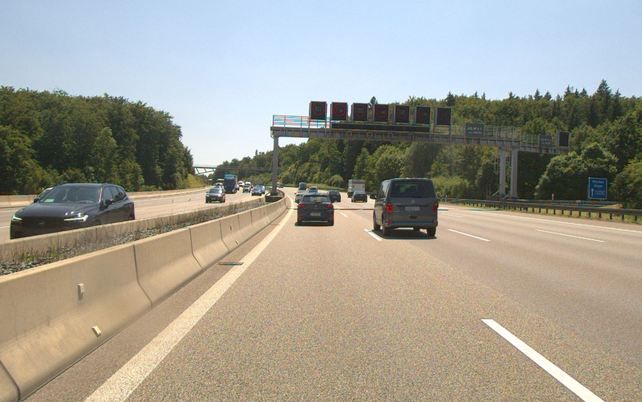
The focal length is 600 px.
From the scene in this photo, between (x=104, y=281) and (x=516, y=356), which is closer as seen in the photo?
(x=516, y=356)

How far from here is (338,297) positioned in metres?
8.80

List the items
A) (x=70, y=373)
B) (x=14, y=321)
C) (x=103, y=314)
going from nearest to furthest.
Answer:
1. (x=14, y=321)
2. (x=70, y=373)
3. (x=103, y=314)

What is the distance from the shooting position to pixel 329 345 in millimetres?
6093

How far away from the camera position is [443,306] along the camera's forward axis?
8276mm

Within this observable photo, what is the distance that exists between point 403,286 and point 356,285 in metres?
0.77

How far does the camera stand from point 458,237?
67.3ft

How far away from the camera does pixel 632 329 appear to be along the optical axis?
6818 mm

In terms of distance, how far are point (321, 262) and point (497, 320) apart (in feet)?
20.6

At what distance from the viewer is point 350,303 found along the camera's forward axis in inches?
331

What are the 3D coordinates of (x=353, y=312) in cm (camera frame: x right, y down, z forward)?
(42, 136, 776)

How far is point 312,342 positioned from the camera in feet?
20.2

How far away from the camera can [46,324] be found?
512 cm

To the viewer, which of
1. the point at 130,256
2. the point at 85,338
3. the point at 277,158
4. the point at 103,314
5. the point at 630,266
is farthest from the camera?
the point at 277,158

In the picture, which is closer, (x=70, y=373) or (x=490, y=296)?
(x=70, y=373)

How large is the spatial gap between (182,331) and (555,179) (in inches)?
2940

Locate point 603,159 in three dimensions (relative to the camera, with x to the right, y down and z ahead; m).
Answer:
(34.87, -4.83, 73.51)

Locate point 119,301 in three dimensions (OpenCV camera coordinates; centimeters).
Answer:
(-227, 108, 685)

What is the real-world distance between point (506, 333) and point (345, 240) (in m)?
12.5

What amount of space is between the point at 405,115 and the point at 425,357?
49.8 metres

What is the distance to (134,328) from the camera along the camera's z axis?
22.3 ft

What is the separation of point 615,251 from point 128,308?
13146mm

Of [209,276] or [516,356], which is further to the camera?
[209,276]
